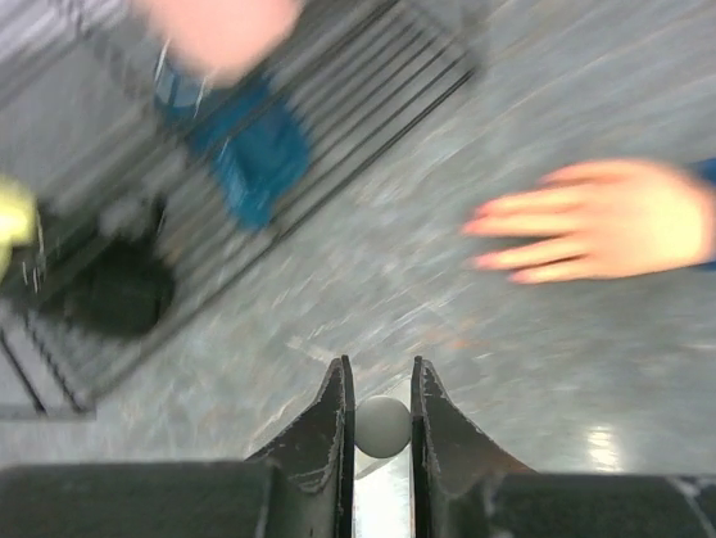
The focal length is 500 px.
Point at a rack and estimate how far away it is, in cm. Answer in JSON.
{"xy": [363, 82], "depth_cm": 43.7}
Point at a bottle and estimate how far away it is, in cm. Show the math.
Position in the image: (243, 127)
Endpoints: (195, 152), (276, 96)
Size in pixels = sqrt((276 - 195)^2 + (152 - 96)^2) = 98 px
True size ≈ 6.6 cm
Depth = focal length * true size / size in pixels = 500 * 6.6 / 98 = 33.7 cm
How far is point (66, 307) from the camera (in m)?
0.333
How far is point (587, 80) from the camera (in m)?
0.407
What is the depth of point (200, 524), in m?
0.033
